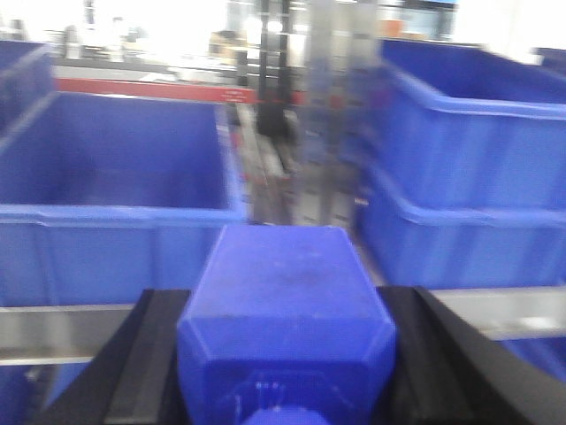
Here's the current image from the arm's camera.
Estimate the depth separation of the spot at pixel (461, 79) relative to the spot at pixel (321, 297). Round it. Roughly 101 centimetres
Estimate the depth separation of the spot at pixel (216, 122) relative to the spot at pixel (392, 282). Round it. Roughly 20 centimetres
Say the depth of the wide bin @ (116, 177). Round it. Roughly 102 centimetres
